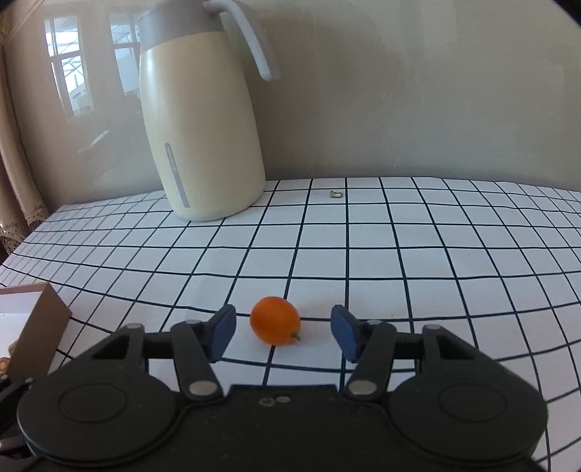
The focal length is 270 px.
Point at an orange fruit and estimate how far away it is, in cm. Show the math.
Pixel: (275, 320)
Endpoints: (250, 321), (300, 321)
Apparent size = 300 - 250 = 50 px
Actual size ~ 3.1 cm
Distance from the camera = focal length * actual size / apparent size = 270 * 3.1 / 50 = 16.7 cm
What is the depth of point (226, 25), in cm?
24.0
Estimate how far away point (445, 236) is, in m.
0.233
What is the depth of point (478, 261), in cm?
19.9
